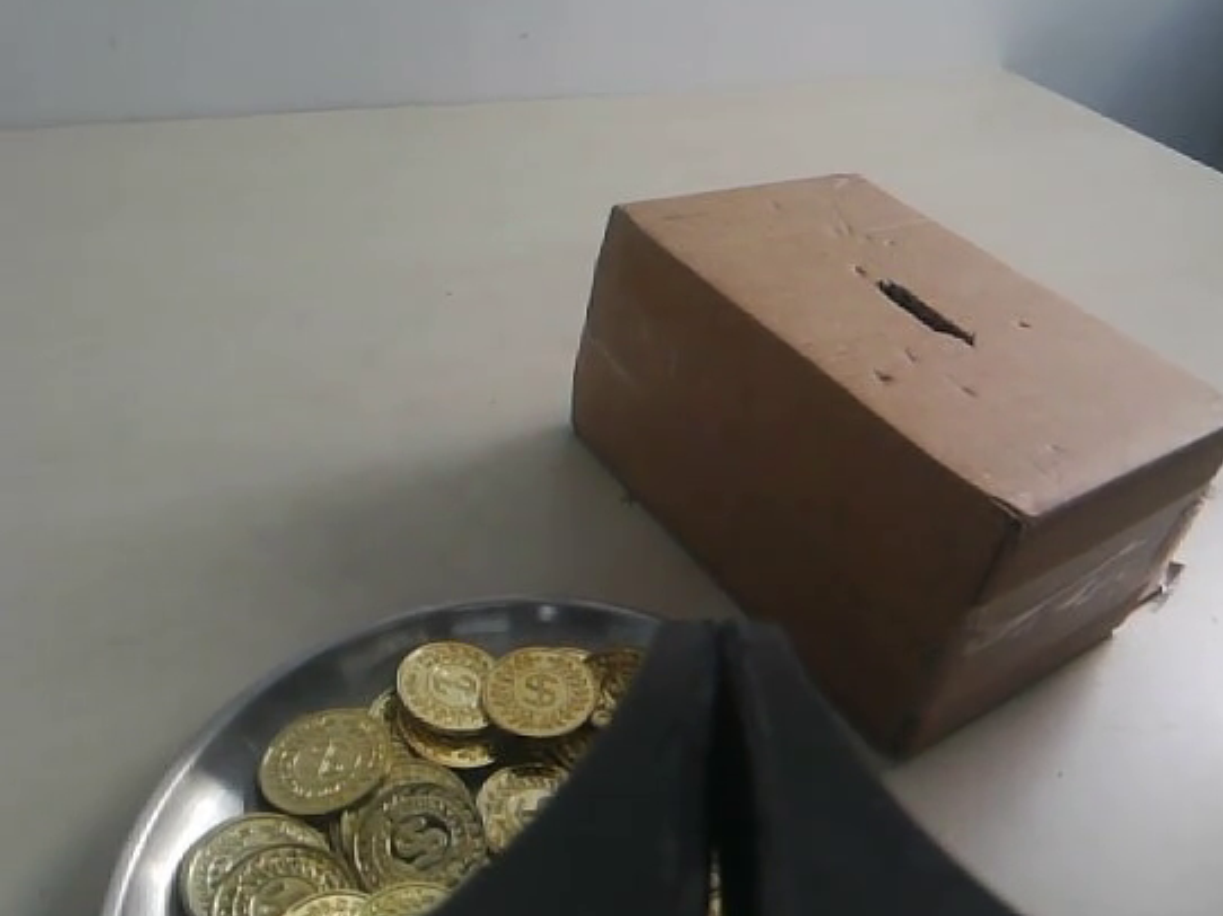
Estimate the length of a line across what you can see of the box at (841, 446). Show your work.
Physical size ≈ 23.7 cm
Endpoints: (589, 297), (1125, 615)
Size in the image = √((1125 - 589)² + (615 - 297)²) = 623 px
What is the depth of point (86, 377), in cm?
45.3
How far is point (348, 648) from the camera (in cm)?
34.4
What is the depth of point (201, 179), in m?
0.613
